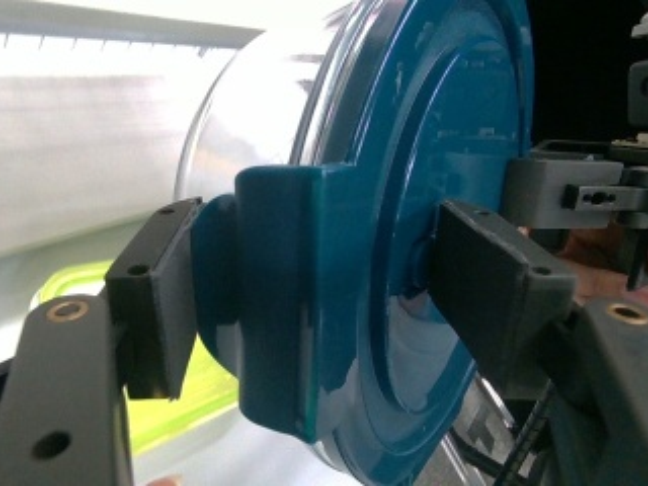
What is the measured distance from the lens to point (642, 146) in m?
0.22

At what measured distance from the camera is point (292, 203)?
81 millimetres

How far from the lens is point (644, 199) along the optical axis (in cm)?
15.5

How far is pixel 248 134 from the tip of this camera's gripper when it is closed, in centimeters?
3.4

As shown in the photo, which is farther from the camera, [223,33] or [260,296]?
[223,33]

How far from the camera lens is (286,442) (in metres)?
0.34

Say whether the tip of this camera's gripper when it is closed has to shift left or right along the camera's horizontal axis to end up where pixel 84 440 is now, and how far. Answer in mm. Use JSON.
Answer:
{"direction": "left", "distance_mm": 24}

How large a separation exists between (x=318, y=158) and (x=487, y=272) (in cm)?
4.2

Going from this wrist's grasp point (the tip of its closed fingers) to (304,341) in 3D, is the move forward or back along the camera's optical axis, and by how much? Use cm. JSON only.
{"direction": "back", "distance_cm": 2.2}

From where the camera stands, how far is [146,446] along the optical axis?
0.759ft

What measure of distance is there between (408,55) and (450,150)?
0.04 meters

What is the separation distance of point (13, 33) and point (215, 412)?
314 mm

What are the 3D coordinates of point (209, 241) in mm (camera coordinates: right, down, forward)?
(-26, 0, 97)

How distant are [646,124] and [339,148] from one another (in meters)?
0.21

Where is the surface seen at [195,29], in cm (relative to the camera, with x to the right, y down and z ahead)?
(-13.0, -21.5, 43.2)

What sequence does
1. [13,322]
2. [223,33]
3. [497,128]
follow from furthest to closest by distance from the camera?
[223,33]
[13,322]
[497,128]

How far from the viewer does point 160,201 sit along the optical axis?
343 millimetres

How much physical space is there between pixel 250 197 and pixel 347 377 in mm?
45

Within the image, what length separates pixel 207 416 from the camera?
260 mm

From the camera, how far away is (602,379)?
6.5 centimetres

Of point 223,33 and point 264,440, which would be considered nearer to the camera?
point 264,440

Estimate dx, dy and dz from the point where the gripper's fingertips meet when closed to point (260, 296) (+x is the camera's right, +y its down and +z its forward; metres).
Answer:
(-0.010, 0.015, -0.020)

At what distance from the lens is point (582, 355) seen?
0.238 ft

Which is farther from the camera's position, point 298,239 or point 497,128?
point 497,128

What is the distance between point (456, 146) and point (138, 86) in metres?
0.34

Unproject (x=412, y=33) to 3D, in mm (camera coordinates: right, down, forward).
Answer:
(18, -44, 94)

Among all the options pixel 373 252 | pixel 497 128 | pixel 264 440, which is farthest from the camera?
pixel 264 440
